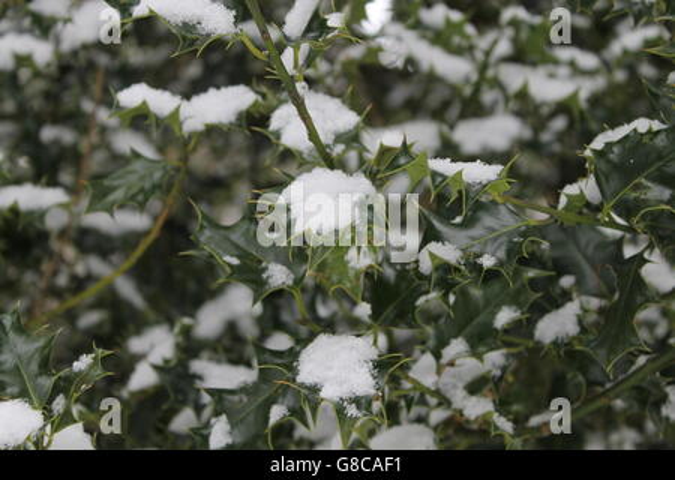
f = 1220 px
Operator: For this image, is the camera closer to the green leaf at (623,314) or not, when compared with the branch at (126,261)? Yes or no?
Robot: yes
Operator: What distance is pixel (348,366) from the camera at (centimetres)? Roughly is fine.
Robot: About 57 cm from the camera.
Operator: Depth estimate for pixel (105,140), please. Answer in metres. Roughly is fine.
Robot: I'd say 0.87 m.
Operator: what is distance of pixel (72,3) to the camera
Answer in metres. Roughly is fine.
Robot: Estimated at 0.80 m.
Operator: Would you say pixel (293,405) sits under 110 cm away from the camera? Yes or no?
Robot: yes
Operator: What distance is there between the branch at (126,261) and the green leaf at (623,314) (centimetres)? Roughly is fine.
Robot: approx 30 cm
